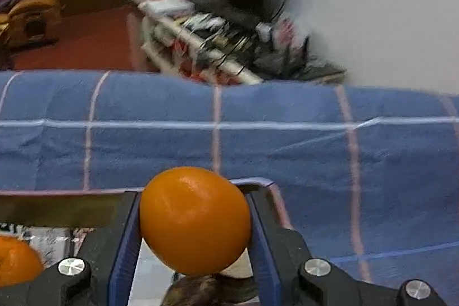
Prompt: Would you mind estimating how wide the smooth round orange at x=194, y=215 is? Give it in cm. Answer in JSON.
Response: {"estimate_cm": 3.5}

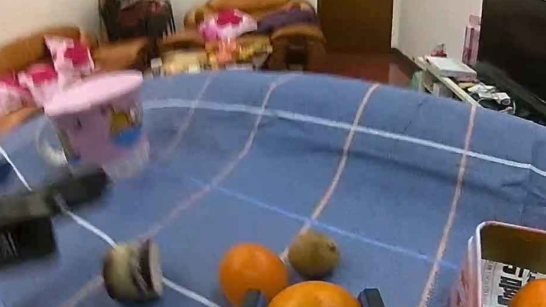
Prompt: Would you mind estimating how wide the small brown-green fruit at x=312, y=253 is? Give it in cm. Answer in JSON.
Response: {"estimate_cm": 2.7}

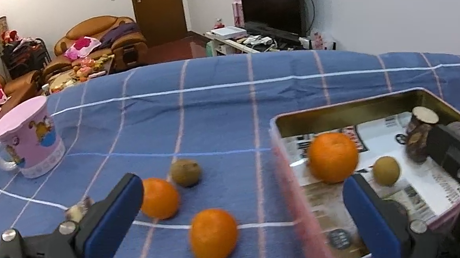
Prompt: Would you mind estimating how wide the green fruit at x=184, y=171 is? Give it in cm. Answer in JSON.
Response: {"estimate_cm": 2.8}

